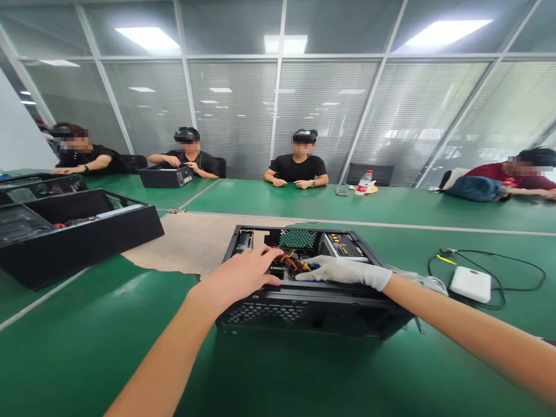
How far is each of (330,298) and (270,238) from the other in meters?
0.292

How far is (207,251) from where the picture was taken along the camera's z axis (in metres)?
0.624

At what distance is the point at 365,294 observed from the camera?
34.5 centimetres

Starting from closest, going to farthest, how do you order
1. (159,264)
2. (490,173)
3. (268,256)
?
(268,256) → (159,264) → (490,173)

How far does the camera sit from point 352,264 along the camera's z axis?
353 millimetres

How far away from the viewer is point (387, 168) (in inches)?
91.03

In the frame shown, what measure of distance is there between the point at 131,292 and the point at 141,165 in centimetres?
301.7

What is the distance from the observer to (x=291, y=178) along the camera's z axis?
1.623 metres

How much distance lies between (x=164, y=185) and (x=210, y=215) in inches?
30.82

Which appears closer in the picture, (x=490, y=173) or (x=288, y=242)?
(x=288, y=242)

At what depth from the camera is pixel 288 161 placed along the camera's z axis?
1.636 m

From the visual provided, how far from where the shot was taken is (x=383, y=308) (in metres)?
0.321

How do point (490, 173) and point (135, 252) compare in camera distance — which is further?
point (490, 173)

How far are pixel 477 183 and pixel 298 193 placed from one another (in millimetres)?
1270

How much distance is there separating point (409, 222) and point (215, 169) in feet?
5.302

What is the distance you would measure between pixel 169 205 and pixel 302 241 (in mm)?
840

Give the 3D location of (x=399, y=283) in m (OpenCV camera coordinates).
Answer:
(0.189, 0.157, 0.306)

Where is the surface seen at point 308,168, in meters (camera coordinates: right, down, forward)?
(0.254, -0.464, 1.645)

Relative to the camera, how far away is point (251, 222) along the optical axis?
0.849 meters

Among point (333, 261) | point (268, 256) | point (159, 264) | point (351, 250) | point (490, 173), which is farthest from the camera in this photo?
point (490, 173)

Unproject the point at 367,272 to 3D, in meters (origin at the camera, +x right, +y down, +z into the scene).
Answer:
(0.156, 0.151, 0.337)

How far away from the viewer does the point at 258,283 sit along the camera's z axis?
0.897 ft
